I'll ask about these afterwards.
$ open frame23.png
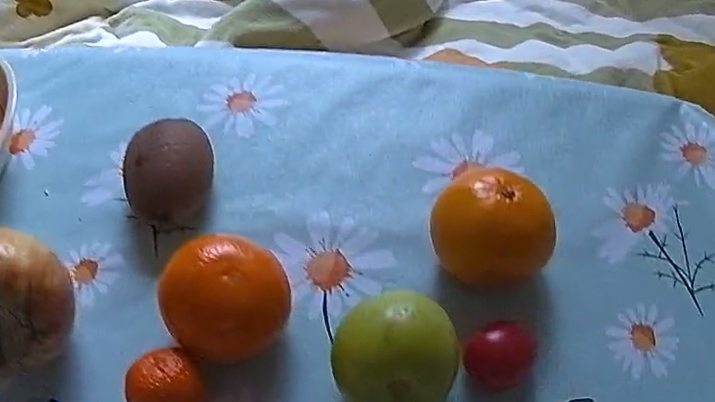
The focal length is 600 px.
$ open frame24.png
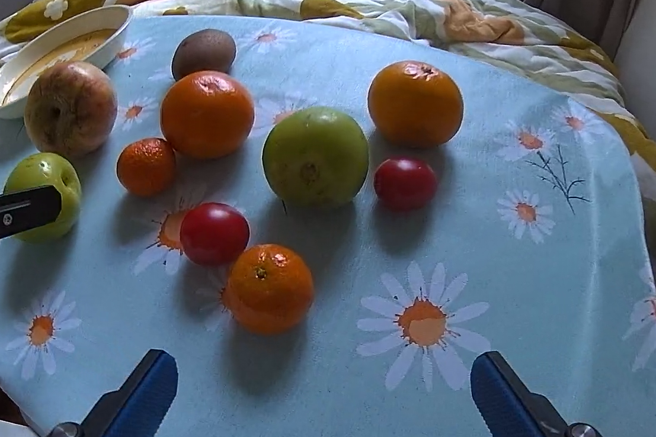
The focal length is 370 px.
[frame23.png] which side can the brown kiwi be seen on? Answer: left
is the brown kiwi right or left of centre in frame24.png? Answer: left
